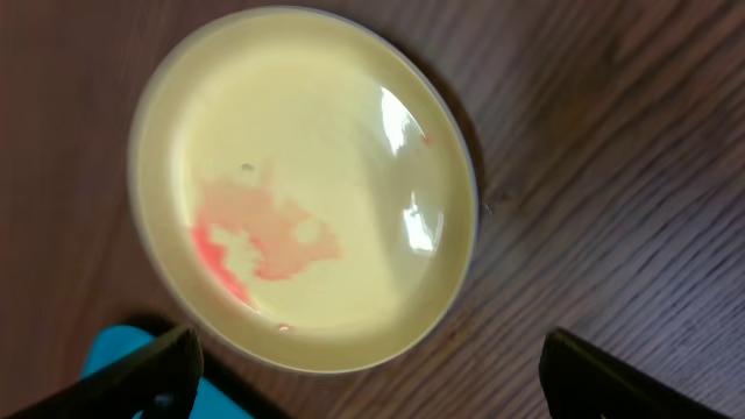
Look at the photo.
Q: how far to strafe and how far to raise or lower to aim at the plate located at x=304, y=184
Report lengths in centimeters.
A: left: 3.3 cm, then up: 0.2 cm
Q: Tell me whether the jaws would still fall short of the plate once pushed 6.1 cm along their axis.
A: yes
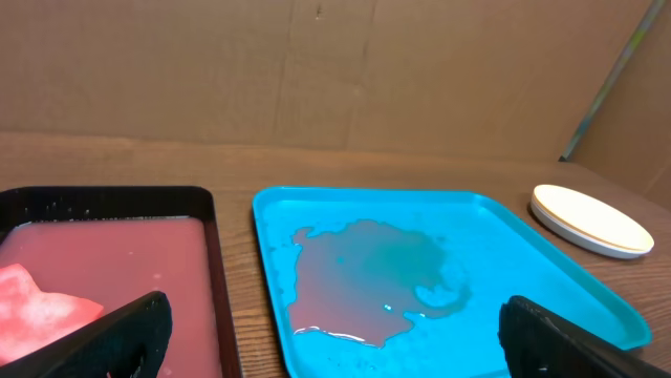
Q: Tell me whether the jaws would still fall short of the teal tray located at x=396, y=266 once pushed 10 cm along their axis.
A: yes
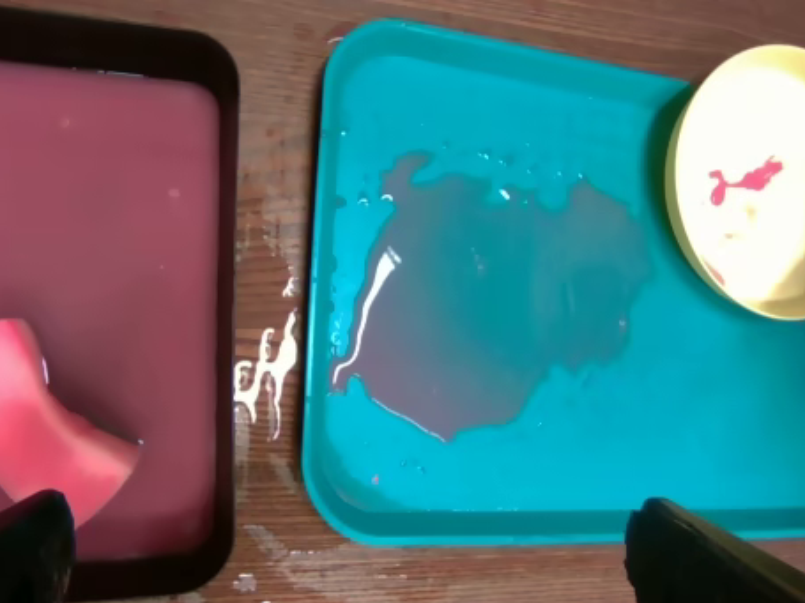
Q: Tell me whether the jaws would still fall short of the teal tray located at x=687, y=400 once pushed 40 cm along their axis.
A: no
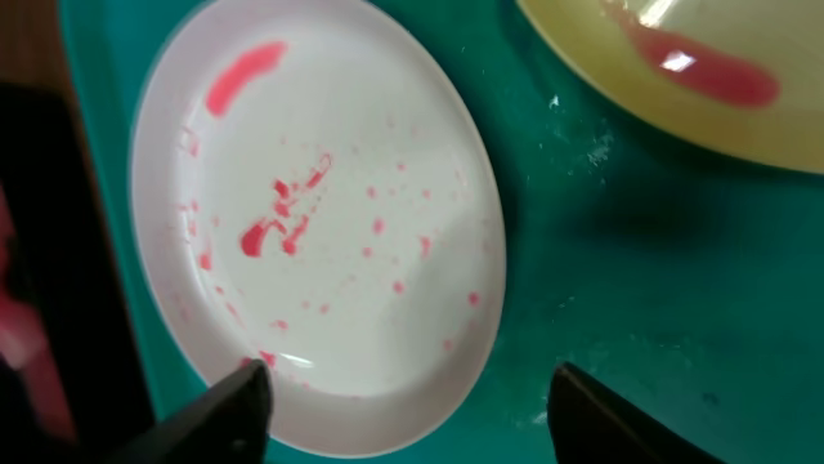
Q: Tell me whether the jaws would still fall short of the white plate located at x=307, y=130 once pushed 22 cm along their axis.
A: no
